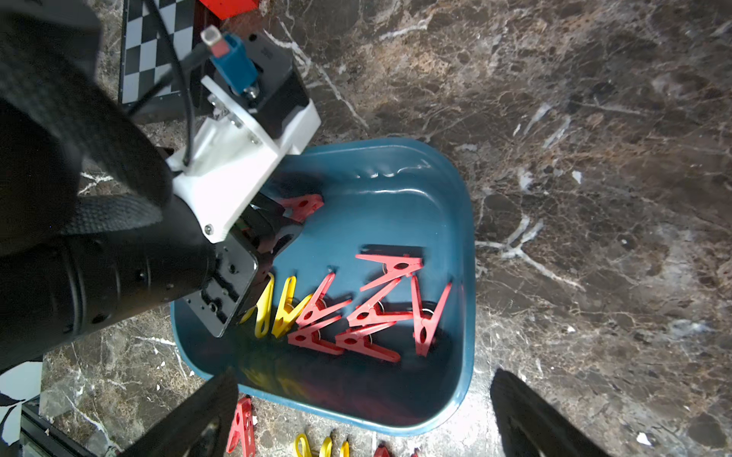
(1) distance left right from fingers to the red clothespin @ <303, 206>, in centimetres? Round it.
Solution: left: 5
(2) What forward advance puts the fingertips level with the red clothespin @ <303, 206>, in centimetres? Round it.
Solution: 16
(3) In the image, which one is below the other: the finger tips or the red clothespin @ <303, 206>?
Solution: the finger tips
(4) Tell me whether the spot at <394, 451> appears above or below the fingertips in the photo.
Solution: below
